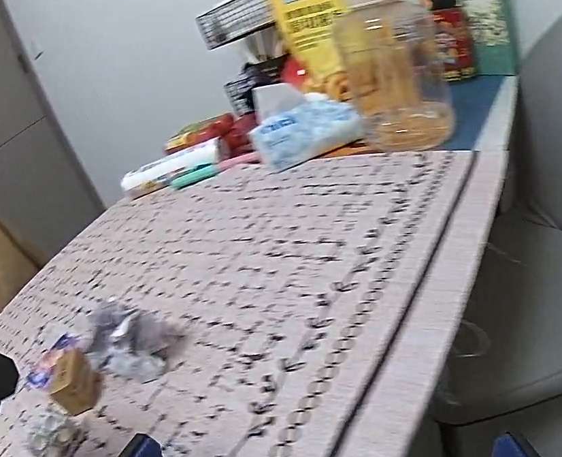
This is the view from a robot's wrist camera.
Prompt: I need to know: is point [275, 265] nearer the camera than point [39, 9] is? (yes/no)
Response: yes

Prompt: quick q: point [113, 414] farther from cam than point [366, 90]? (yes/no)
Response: no

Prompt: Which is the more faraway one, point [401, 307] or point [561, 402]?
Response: point [561, 402]

